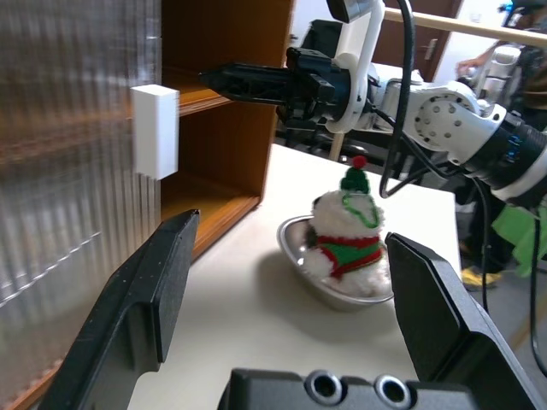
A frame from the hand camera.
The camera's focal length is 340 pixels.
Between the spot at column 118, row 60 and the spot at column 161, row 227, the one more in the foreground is the spot at column 161, row 227.
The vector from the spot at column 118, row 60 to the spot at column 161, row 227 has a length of 13.1 centimetres.
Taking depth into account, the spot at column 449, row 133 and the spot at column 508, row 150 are 4.6 centimetres apart.
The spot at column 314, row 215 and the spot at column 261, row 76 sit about 14.5 centimetres from each other.
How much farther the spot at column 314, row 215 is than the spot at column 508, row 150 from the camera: 7.2 centimetres.
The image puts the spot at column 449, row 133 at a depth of 28.3 centimetres.
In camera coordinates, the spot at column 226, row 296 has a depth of 33.0 centimetres.
